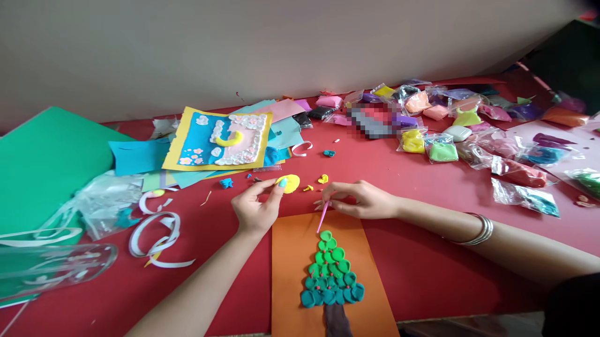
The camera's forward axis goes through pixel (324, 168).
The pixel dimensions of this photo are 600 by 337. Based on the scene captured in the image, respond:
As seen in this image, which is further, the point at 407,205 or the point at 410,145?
the point at 410,145

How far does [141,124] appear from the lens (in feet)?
1.651

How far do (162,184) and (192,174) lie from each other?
0.201 feet

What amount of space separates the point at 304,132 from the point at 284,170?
14.8 centimetres

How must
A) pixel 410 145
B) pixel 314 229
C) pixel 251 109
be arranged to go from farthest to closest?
pixel 251 109 → pixel 410 145 → pixel 314 229

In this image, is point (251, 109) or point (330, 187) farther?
point (251, 109)

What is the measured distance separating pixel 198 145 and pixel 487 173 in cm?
62.7

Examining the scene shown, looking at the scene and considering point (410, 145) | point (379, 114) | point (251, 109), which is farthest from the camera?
point (251, 109)

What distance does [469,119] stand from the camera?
0.319 metres

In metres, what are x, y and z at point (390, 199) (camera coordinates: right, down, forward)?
(0.088, 0.055, 0.199)

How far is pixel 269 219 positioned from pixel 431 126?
439mm

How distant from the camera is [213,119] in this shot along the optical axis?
392 millimetres

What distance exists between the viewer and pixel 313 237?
238 millimetres

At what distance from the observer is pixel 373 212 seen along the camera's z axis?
0.194 metres

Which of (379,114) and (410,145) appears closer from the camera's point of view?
(410,145)

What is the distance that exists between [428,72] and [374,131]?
0.321 m

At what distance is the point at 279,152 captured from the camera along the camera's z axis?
13.56 inches

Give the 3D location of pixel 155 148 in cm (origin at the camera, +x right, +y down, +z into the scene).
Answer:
(-43.0, -6.7, 37.9)

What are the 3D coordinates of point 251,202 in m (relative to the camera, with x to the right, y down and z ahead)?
(-0.103, 0.064, 0.208)

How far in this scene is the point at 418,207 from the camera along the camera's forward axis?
19.9 centimetres

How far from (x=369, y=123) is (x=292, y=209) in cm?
31.8

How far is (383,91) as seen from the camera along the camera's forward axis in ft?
1.413

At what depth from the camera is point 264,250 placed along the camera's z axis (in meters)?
0.236
